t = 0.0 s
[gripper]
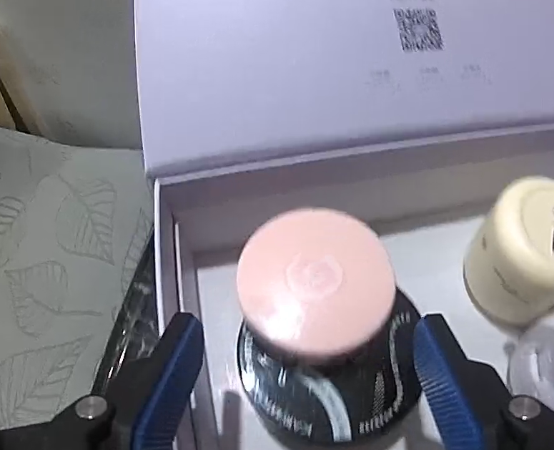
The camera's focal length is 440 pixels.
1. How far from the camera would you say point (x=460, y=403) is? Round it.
8 cm, roughly.
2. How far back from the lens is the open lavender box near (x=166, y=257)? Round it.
Maybe 15 cm.
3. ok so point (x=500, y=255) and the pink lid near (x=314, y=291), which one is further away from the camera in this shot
I think point (x=500, y=255).
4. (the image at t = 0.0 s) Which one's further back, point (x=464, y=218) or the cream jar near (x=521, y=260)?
My answer is point (x=464, y=218).
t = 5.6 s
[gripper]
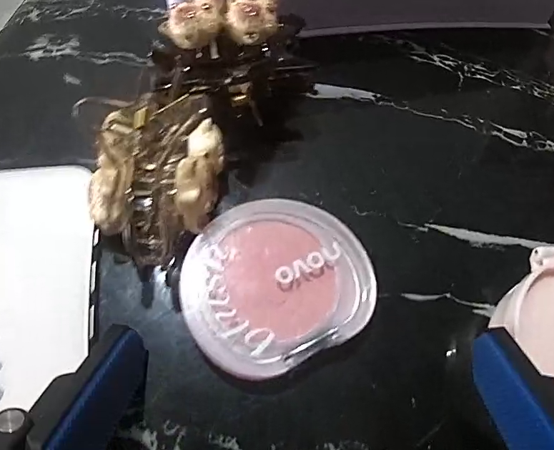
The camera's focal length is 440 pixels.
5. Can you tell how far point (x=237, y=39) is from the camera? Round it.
About 14 cm from the camera.
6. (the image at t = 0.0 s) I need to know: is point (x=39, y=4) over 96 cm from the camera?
No
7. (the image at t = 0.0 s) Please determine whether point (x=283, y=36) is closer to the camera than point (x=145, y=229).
Yes
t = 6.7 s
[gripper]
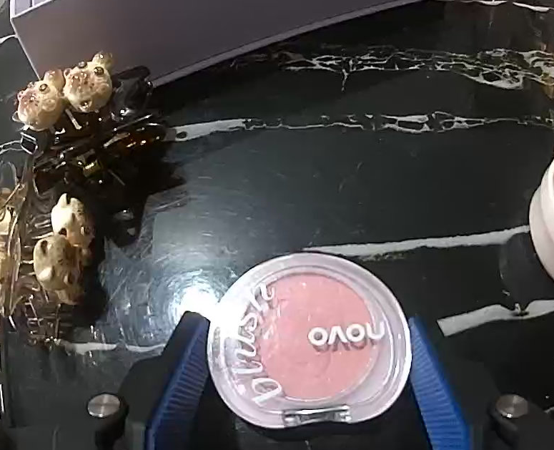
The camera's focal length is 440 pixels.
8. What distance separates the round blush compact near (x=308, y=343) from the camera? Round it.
About 12 cm.
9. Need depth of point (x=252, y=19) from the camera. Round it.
Around 18 cm.
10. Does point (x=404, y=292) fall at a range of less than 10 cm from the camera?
No
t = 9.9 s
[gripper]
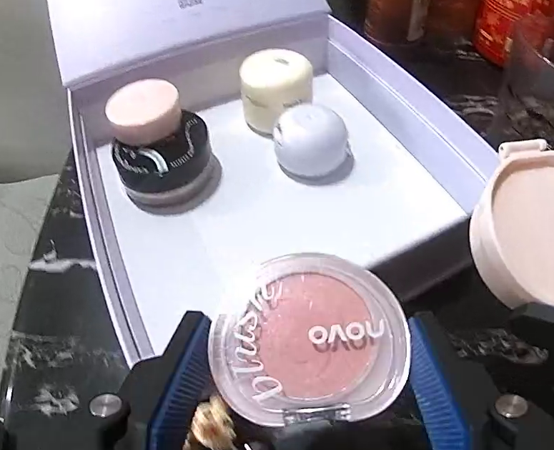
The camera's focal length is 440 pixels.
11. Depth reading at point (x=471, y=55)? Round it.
Maybe 41 cm.
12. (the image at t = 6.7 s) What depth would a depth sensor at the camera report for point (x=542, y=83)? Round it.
Its depth is about 18 cm.
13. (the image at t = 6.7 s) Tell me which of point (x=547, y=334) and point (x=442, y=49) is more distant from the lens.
Point (x=442, y=49), by depth.
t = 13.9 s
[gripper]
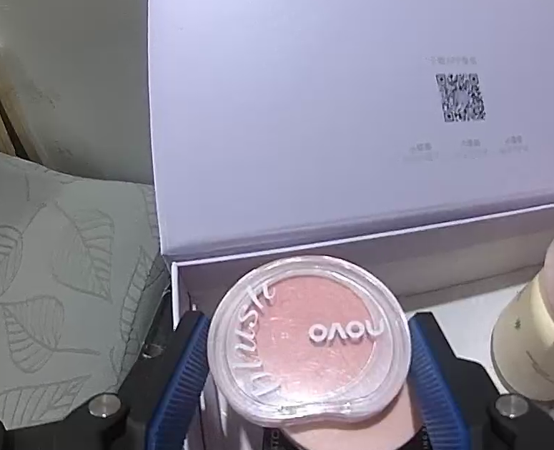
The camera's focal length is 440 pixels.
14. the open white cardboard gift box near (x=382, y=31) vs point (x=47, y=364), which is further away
I'd go with point (x=47, y=364).
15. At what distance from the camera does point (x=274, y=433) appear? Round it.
It's roughly 13 cm from the lens.
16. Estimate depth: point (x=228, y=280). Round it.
15 cm, roughly.
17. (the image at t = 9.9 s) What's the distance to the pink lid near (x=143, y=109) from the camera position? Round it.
Depth: 27 cm.
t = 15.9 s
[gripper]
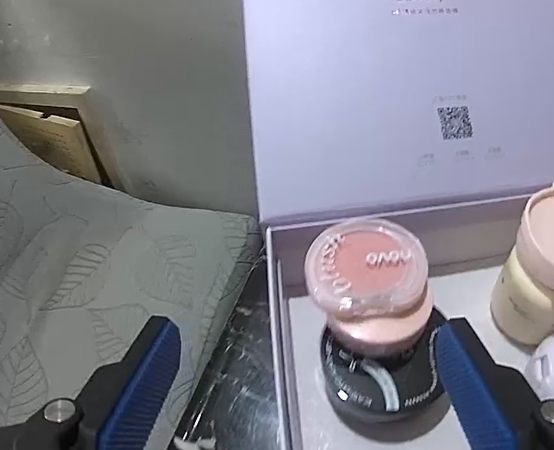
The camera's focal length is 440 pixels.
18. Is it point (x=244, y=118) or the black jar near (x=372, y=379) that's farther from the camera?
Point (x=244, y=118) is deeper.
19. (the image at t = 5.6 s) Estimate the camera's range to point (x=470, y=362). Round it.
Maybe 13 cm.
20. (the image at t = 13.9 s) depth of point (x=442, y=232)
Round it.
About 15 cm from the camera.
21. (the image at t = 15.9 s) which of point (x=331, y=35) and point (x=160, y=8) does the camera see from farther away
Point (x=160, y=8), I'd say.
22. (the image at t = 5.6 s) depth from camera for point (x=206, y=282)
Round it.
I'd say 12 cm.
